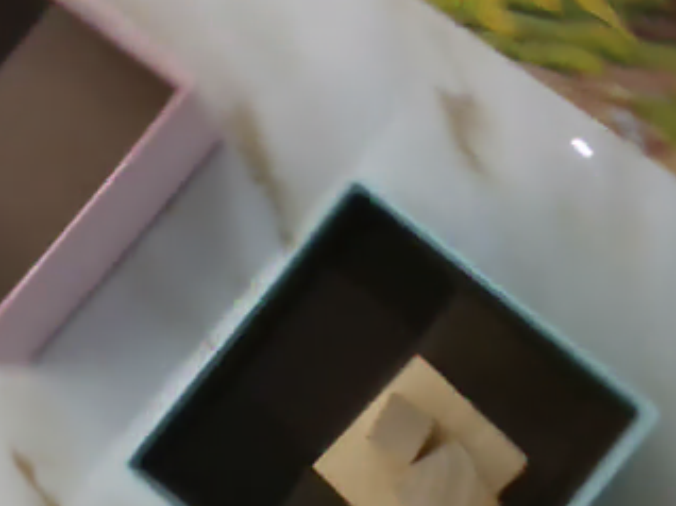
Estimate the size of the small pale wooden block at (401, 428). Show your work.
Actual size ≈ 2.1 cm
Edge pixels: (383, 453), (416, 409)
Size in the image = √((416 - 383)² + (453 - 409)²) = 55 px
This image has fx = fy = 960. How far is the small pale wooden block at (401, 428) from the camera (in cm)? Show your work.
Depth = focal length · actual size / size in the image = 960 · 2.1 / 55 = 36.7 cm
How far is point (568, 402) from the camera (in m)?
0.422
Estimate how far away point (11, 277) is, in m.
0.435
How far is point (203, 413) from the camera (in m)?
0.424
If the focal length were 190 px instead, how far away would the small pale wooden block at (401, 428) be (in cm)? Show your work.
Depth = focal length · actual size / size in the image = 190 · 2.1 / 55 = 7.3 cm
